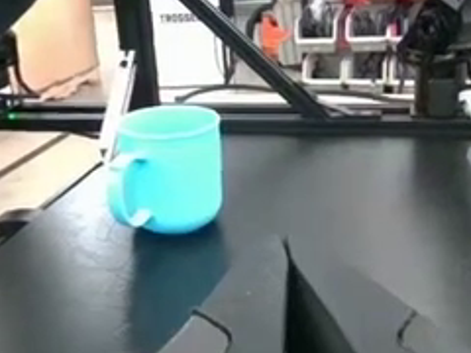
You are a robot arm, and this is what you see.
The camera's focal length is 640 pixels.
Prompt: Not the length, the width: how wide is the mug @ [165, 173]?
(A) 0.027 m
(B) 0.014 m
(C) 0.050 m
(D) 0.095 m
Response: (D)

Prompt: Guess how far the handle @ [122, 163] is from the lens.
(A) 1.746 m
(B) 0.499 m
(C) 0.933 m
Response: (B)

